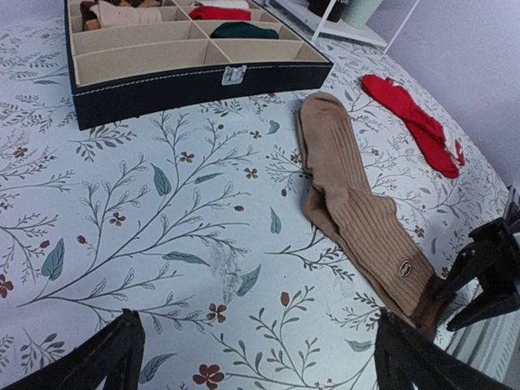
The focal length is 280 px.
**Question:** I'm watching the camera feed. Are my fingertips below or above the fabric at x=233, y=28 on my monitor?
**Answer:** below

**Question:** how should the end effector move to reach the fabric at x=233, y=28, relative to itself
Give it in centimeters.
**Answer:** left by 3.5, then up by 14.5, then forward by 34.4

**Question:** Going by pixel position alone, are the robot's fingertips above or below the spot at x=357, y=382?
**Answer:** above

